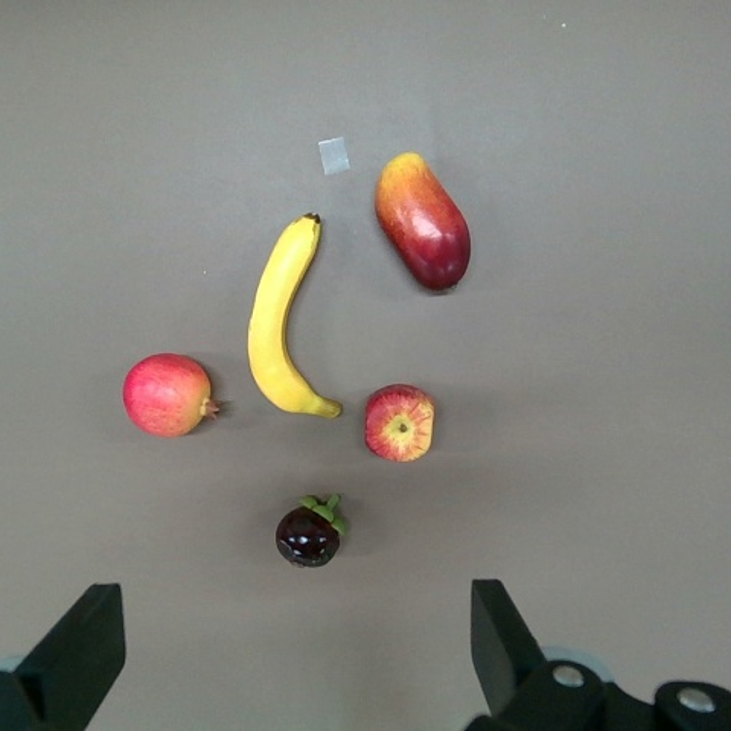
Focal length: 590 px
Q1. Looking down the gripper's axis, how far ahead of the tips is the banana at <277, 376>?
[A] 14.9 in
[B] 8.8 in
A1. A

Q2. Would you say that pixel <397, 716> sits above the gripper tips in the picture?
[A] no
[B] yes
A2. A

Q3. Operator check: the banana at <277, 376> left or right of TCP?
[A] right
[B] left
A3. B

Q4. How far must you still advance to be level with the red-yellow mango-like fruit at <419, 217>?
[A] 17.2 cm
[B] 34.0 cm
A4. B

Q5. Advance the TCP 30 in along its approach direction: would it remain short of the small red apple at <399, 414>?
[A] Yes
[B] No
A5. B

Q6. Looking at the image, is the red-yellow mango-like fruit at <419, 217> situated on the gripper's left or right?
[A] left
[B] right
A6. B

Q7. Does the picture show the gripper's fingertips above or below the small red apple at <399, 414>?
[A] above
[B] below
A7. B

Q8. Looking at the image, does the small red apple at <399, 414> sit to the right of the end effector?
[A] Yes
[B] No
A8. A

